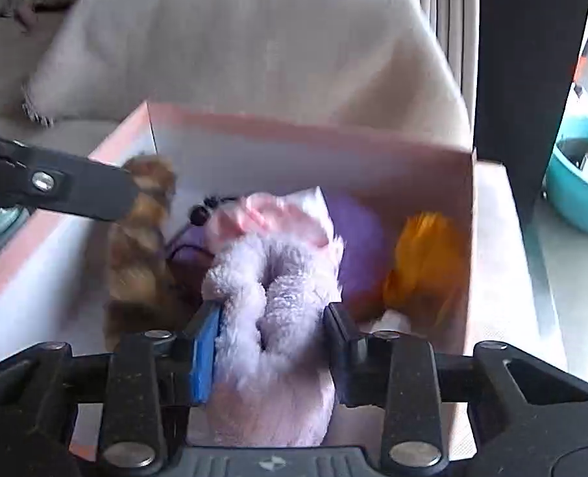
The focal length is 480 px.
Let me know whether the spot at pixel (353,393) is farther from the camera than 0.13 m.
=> nope
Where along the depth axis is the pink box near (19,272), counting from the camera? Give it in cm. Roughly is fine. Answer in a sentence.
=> The distance from the camera to the pink box near (19,272) is 20 cm.
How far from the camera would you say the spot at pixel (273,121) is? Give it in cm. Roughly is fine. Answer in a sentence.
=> The spot at pixel (273,121) has a depth from the camera of 26 cm.
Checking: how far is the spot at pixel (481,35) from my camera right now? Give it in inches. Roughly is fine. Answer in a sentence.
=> From where the picture was taken, the spot at pixel (481,35) is about 31 in away.
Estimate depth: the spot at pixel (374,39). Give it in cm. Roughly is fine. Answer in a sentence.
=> In camera coordinates, the spot at pixel (374,39) has a depth of 28 cm.
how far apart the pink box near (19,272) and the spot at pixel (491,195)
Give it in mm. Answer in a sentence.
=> The spot at pixel (491,195) lies at a distance from the pink box near (19,272) of about 289 mm.
